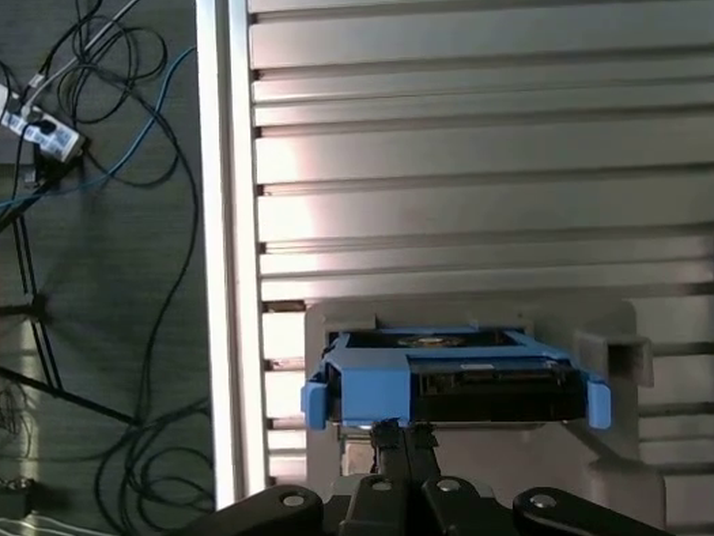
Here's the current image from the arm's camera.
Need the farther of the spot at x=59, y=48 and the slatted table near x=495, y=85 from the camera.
spot at x=59, y=48
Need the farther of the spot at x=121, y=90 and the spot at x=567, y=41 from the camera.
spot at x=121, y=90
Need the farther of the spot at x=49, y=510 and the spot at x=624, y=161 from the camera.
spot at x=49, y=510
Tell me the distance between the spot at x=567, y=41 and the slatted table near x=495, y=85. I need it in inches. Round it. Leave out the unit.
2
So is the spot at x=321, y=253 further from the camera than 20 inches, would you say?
Nope
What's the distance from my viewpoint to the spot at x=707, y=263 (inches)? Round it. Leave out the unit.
14
